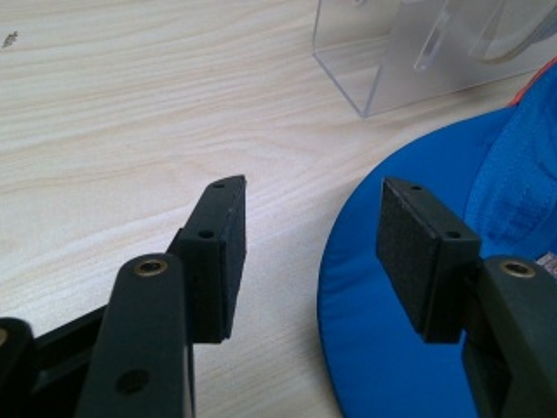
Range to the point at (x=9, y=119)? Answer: 193 mm.
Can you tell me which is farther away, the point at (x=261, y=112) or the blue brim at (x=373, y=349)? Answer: The point at (x=261, y=112).
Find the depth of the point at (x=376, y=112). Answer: 215 mm.
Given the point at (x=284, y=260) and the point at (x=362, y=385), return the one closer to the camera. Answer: The point at (x=362, y=385).
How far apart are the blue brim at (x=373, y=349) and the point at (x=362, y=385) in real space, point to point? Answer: 14 mm.
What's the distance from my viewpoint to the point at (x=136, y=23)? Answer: 246 mm.
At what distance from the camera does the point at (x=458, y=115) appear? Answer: 224 mm.
